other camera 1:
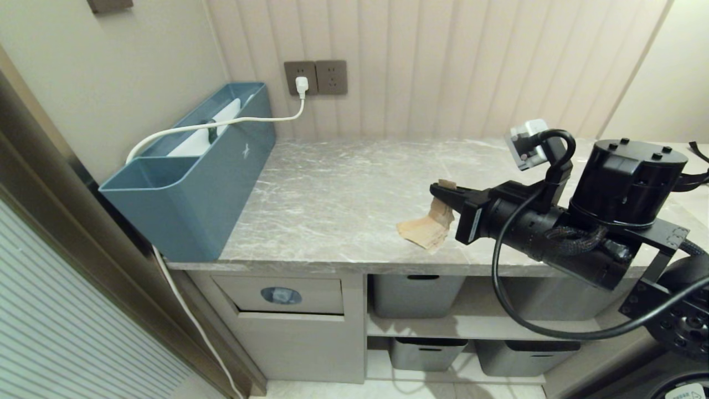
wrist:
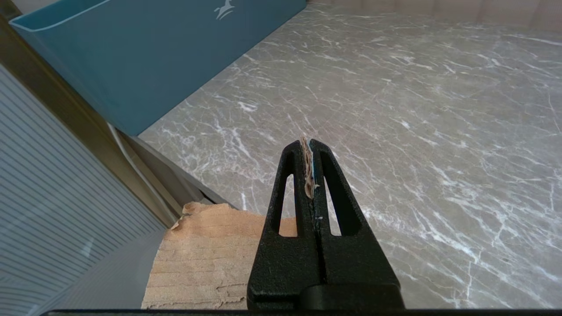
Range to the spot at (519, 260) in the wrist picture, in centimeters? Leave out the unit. 23.9
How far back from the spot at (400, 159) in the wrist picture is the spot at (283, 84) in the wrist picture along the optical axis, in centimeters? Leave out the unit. 14.1
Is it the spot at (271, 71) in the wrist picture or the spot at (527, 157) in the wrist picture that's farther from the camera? spot at (271, 71) in the wrist picture
